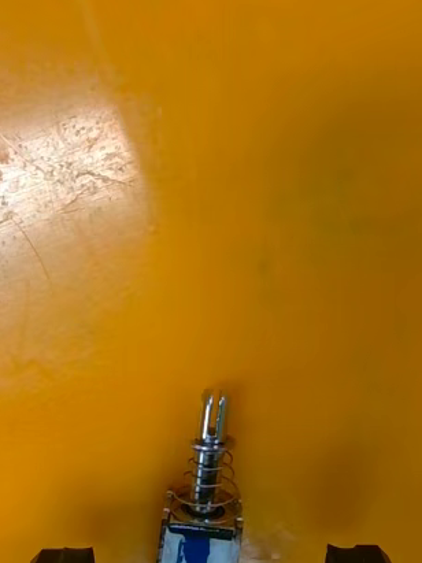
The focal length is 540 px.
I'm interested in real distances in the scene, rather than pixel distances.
Q: Distance from pixel (x=356, y=236) to pixel (x=370, y=559)? Reply in plain English.
A: It's about 5.8 centimetres.
Q: what's the real distance pixel (x=140, y=169) to pixel (x=371, y=86)
Reply in plain English.
A: 4.5 centimetres or so.
Q: How far is pixel (x=140, y=169) from where the picture was taken? Reply in plain English.
A: The depth is 10.1 centimetres.
Q: what is distance of pixel (x=371, y=86) to the camera
Reply in plain English.
A: About 10.0 centimetres.
